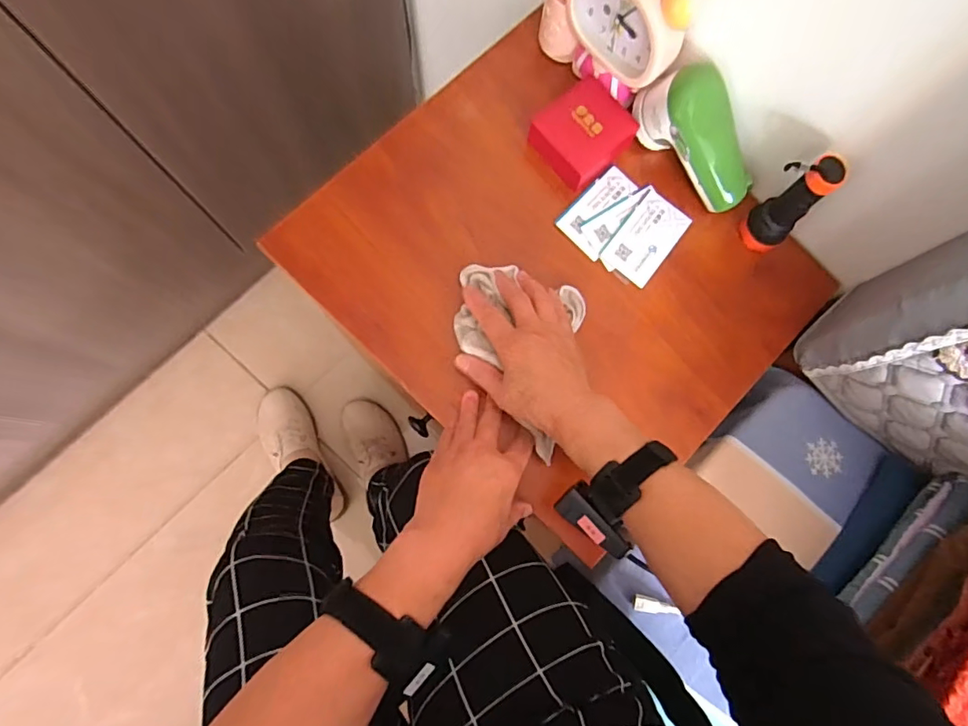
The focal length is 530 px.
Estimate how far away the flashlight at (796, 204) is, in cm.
48.9
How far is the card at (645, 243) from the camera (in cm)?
53.1
